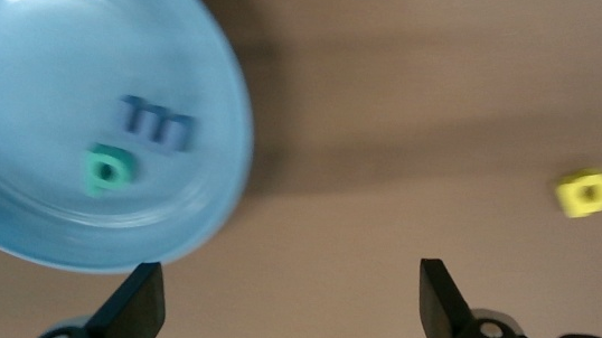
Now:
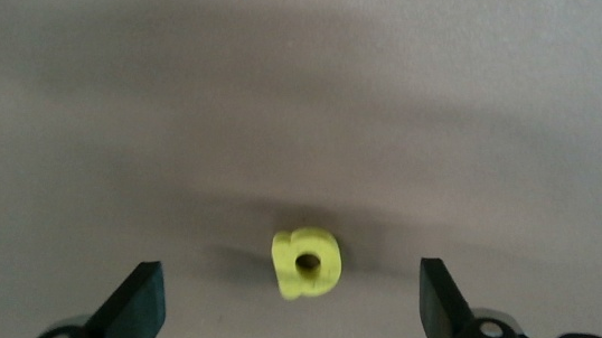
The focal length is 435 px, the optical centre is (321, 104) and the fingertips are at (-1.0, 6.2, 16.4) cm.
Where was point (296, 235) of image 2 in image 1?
[577, 176]
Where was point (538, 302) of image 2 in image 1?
out of view
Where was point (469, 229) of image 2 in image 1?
out of view
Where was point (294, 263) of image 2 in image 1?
[578, 194]
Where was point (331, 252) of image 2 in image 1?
out of view
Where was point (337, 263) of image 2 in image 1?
out of view
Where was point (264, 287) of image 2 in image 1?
[551, 213]
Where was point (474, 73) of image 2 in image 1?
out of view
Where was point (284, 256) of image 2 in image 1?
[570, 191]
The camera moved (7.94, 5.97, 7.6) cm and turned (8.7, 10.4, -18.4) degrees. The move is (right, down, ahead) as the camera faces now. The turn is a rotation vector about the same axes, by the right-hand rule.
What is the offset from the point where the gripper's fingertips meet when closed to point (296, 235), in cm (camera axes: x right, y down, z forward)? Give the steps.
Match in image 1: (577, 176)
Lens distortion: small
Corrected for the turn = (577, 176) rotated by (-8.7, -10.4, 18.4) degrees = (447, 300)
Parallax in x = 447 - 296 = 151 px
Pixels from centre = 447 - 321 = 126 px
Depth = (focal length * move right - pixels from centre * move ahead) / parallax = (435 * 7.94 - 126 * 7.6) / 151 = (3453.9 - 957.6) / 151 = 2496.3 / 151 = 16.5 cm
Right of the camera = (x - centre x) * depth / focal length = (296 - 321) * 16.5 / 435 = -0.9 cm
Down from the camera = (y - centre y) * depth / focal length = (235 - 104) * 16.5 / 435 = 5.0 cm
Offset = (right, down, depth) - fingertips = (-0.9, 5.0, 16.5) - (-1.0, 6.2, 16.4) = (0.1, -1.2, 0.1) cm
Would closing now pinch that exact spot? maybe
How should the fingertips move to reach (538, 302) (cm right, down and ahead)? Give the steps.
Match in image 1: out of view, so can't triangulate
Estimated depth ~ 17.5 cm
Right of the camera ~ 8.9 cm
Down from the camera ~ 8.1 cm
Offset = (right, down, depth) - fingertips = (8.9, 8.1, 17.5) - (-1.0, 6.2, 16.4) = (9.9, 1.9, 1.1) cm
Would closing now pinch that exact spot? no
